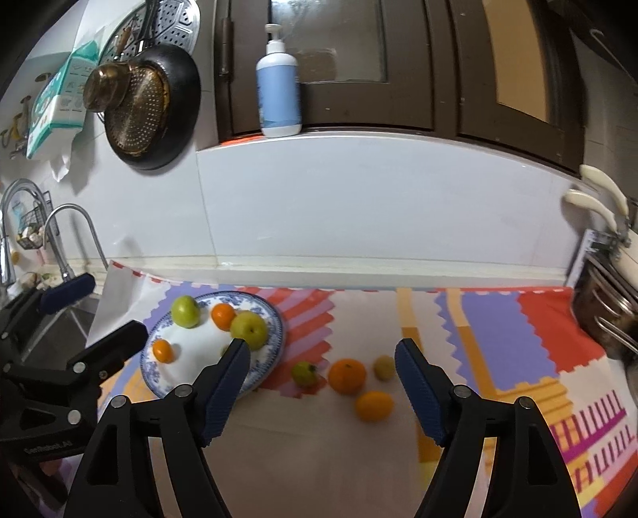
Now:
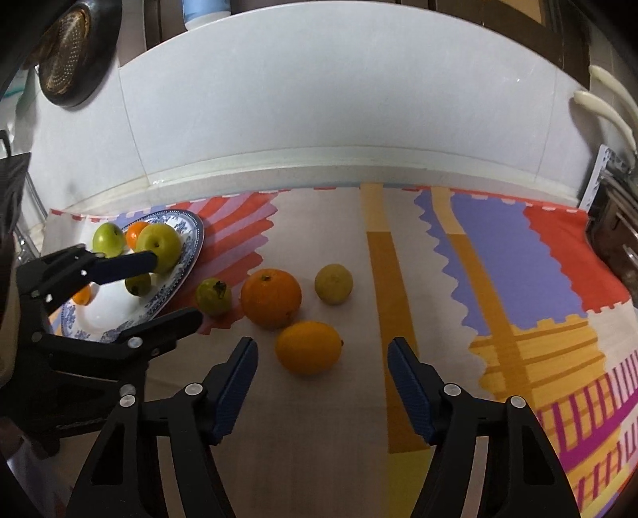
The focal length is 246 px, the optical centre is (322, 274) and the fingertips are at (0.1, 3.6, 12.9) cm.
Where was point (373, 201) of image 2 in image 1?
[405, 302]
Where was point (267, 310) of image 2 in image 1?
[349, 385]
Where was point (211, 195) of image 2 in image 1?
[278, 285]
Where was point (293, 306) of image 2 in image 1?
[362, 382]
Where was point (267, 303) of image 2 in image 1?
[350, 381]
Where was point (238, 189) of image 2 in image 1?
[302, 284]
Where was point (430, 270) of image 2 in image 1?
[443, 355]
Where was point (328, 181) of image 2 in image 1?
[372, 285]
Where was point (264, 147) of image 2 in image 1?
[325, 254]
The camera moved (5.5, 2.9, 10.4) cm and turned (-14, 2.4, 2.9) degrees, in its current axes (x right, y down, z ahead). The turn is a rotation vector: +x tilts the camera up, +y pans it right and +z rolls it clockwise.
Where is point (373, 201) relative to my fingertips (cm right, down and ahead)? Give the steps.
Same point in image 1: (405, 302)
Lens distortion: too large to triangulate
Depth ≈ 26.6 cm
Right of the camera ≈ 5.8 cm
Down from the camera ≈ -8.3 cm
Offset = (right, down, depth) − fingertips = (5.8, -8.3, 26.6) − (0.1, 3.6, 12.9) = (5.7, -11.9, 13.7) cm
Between the fingers? no
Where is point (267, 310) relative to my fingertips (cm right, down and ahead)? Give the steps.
Same point in image 1: (349, 385)
Lens distortion: small
With the camera's turn undone = (349, 385) rotated by (14, -2.4, -2.9) degrees = (341, 317)
Shift in x = 341 − 267 = 74 px
Pixels from centre = 341 − 322 = 19 px
Depth = (focal length × move right − pixels from centre × move ahead) / shift = (246 × 5.5 − 19 × 10.4) / 74 = (1353 − 197.6) / 74 = 1155.4 / 74 = 15.6 cm
Right of the camera ≈ -3.6 cm
Down from the camera ≈ 2.4 cm
Offset = (right, down, depth) − fingertips = (-3.6, 2.4, 15.6) − (0.1, 3.6, 12.9) = (-3.7, -1.2, 2.7) cm
Between the fingers? no
